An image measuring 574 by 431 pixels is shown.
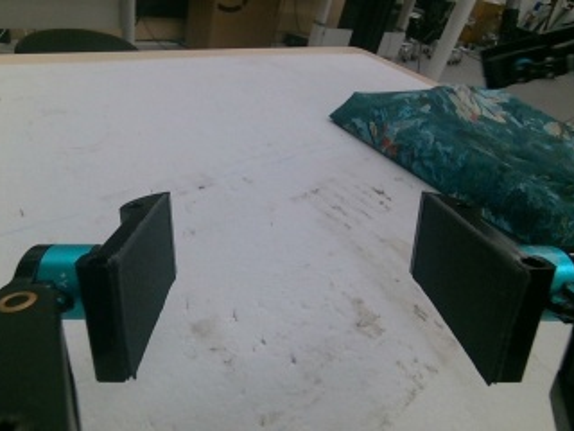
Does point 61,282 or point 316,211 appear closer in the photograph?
point 61,282

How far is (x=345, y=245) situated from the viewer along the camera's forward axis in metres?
0.224

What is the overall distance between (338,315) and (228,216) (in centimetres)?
8.1

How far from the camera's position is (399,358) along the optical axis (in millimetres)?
172

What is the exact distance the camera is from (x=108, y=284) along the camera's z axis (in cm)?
6.9

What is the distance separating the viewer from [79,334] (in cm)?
14.1

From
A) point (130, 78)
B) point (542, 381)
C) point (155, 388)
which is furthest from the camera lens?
point (130, 78)

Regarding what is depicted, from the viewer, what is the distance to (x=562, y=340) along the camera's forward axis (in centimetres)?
20.5

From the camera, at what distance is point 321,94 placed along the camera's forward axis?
1.362ft

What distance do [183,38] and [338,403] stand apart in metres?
2.931

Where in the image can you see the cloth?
(510, 151)

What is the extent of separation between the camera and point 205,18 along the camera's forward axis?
8.136ft

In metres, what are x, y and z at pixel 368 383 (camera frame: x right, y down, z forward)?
(0.032, 0.067, 0.158)

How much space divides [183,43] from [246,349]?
288.0 cm

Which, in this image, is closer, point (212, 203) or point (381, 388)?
point (381, 388)

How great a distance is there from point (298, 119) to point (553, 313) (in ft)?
0.963

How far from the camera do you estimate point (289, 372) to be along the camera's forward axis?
15.2 cm

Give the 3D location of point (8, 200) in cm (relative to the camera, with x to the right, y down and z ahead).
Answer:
(-14.1, -0.8, 18.6)
